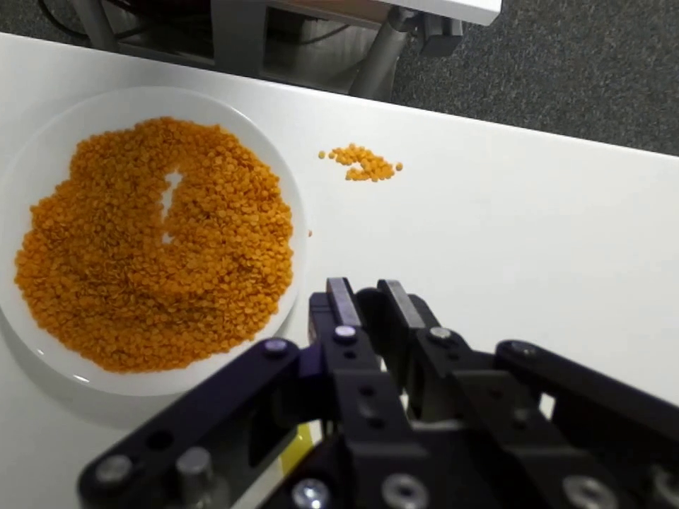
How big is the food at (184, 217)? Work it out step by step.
True size ≈ 15.3 cm
Endpoints: (83, 356), (239, 142)
Size in pixels = √((239 − 83)² + (356 − 142)²) = 265 px
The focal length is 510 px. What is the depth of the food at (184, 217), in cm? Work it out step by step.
Depth = focal length × true size ÷ size in pixels = 510 × 15.3 ÷ 265 = 29.4 cm
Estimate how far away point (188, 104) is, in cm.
31.5
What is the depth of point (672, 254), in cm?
34.6
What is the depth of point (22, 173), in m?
0.31
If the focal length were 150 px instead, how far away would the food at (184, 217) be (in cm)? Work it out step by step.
Depth = focal length × true size ÷ size in pixels = 150 × 15.3 ÷ 265 = 8.7 cm
